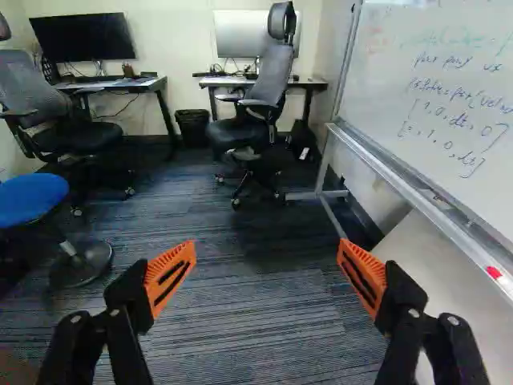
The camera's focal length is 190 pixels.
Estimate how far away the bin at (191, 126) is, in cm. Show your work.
True size ≈ 43.7 cm
Edges: (191, 109), (191, 147)
Size in pixels = 147 - 109 = 38 px
Depth = focal length * true size / size in pixels = 190 * 43.7 / 38 = 218.5 cm
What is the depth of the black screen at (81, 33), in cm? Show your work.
True size ≈ 37.5 cm
Edges: (81, 15), (83, 61)
Size in pixels = sqrt((83 - 81)^2 + (61 - 15)^2) = 46 px
Depth = focal length * true size / size in pixels = 190 * 37.5 / 46 = 154.9 cm
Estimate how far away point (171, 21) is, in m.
1.78
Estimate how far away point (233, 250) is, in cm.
123.7
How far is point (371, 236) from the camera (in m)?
1.32
